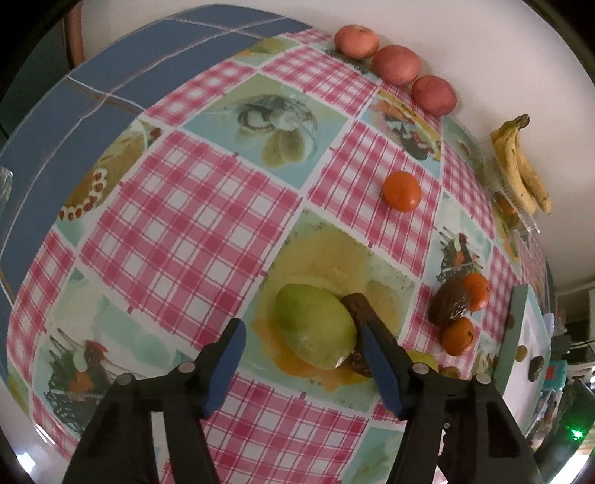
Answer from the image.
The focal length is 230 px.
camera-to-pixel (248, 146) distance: 15.7 centimeters
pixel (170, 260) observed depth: 12.4 centimeters
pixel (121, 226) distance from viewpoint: 11.6 centimeters
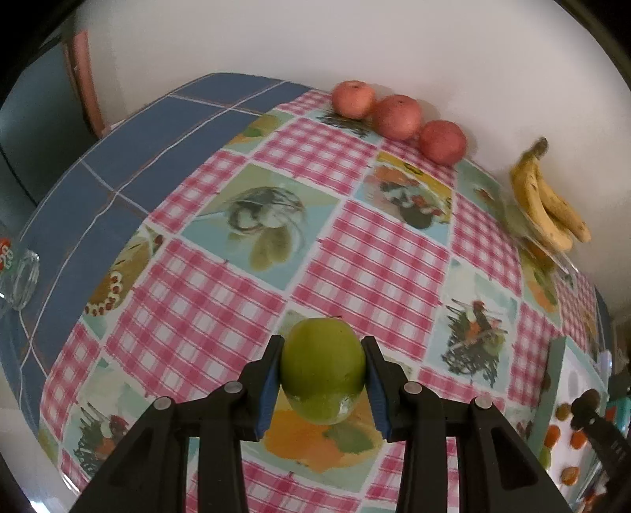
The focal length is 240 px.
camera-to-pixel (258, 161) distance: 24.3 centimeters
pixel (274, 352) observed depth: 9.9 centimeters
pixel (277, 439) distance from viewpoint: 14.0 centimeters
